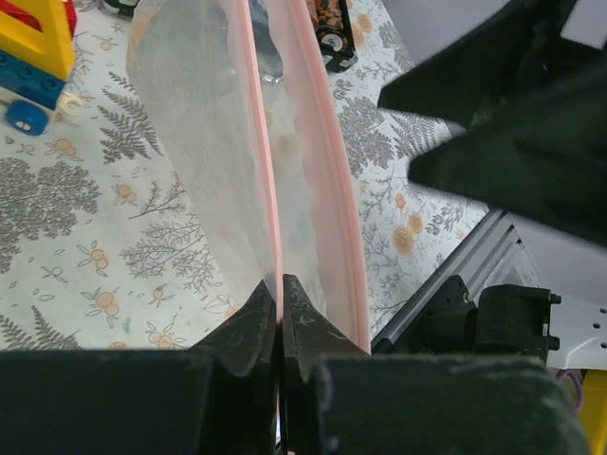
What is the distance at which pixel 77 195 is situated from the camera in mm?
324

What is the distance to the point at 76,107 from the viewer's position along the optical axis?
1.091ft

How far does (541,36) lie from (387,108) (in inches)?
3.06

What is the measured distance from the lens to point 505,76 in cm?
21.1

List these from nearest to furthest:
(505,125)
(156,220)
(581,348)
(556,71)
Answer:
(505,125), (556,71), (156,220), (581,348)

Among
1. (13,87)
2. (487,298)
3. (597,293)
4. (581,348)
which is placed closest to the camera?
(13,87)

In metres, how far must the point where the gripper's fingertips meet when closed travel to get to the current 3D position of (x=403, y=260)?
0.417

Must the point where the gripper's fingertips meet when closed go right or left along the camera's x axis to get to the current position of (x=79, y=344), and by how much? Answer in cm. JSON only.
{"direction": "left", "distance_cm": 16.2}

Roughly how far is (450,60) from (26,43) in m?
0.270

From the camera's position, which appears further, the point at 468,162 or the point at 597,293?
the point at 597,293

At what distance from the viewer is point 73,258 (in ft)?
1.021

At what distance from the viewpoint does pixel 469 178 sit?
138mm

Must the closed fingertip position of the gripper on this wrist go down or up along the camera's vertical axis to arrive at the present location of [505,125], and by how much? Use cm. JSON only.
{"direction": "up", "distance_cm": 5.2}

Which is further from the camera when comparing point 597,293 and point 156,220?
point 597,293

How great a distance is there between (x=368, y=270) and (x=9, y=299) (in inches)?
14.24

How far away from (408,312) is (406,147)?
24.1 centimetres

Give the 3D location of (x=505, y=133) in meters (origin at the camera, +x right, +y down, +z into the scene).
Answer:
(0.063, -0.029, 0.129)

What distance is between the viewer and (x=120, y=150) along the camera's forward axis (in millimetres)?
354

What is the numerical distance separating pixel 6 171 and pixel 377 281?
15.48 inches

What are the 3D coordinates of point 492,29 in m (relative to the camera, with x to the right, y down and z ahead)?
(0.091, -0.095, 0.199)

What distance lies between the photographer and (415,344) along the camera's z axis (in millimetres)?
501

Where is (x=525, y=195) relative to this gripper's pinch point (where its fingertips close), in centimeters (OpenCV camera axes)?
(8.3, -3.1, -1.0)

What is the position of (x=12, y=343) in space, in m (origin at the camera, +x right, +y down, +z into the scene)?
(-0.205, 0.082, 0.275)

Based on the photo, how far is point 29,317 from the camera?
28.5 cm

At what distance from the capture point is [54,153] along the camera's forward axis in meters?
0.321

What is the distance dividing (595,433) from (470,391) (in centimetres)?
77.9

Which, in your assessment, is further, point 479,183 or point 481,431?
point 479,183
